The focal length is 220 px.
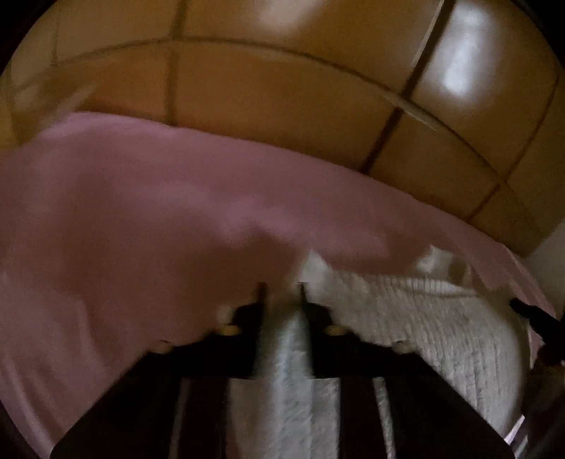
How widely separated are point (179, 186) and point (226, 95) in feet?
0.603

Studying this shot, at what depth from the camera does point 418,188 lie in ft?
1.369

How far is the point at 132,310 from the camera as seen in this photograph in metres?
0.136

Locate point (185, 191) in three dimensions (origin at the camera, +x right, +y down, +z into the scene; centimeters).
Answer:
(-11.4, -5.1, 23.8)

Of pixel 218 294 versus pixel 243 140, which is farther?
pixel 243 140

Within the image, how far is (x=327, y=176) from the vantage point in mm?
344

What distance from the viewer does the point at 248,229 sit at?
224 mm

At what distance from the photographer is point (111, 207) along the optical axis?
0.613 ft

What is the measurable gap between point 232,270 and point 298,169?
0.210 meters

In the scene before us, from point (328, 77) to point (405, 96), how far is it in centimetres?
13.9

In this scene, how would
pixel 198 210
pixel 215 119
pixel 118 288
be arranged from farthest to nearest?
1. pixel 215 119
2. pixel 198 210
3. pixel 118 288

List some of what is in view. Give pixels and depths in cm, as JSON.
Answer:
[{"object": "pink sheet", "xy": [148, 219], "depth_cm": 19.6}, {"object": "tiled floor", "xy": [283, 99], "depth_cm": 30.3}]

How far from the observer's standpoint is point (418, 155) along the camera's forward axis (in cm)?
35.2

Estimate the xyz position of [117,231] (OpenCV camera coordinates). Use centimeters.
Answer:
(-16.4, -0.3, 17.3)

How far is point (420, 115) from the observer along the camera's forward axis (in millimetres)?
289

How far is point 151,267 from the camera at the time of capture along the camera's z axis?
164mm

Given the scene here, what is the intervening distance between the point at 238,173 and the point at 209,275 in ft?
0.532

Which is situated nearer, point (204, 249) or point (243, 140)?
point (204, 249)
